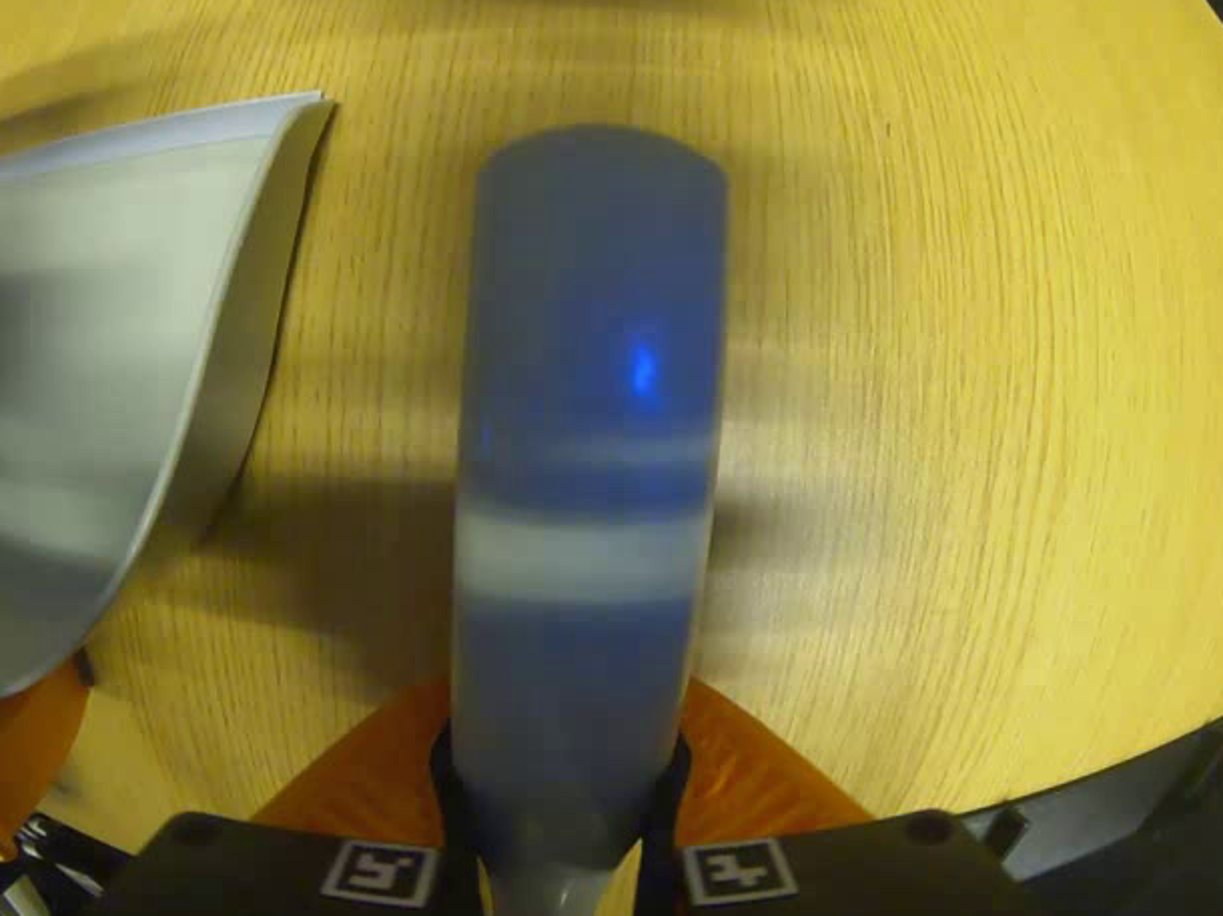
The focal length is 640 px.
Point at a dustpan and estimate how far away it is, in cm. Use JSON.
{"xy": [31, 393], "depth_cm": 13.8}
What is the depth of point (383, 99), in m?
0.126
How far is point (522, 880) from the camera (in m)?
0.092
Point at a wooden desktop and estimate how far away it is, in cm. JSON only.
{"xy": [987, 295], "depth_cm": 12.2}
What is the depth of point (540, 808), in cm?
8.7
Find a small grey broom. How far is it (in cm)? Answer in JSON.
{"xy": [584, 474], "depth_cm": 7.9}
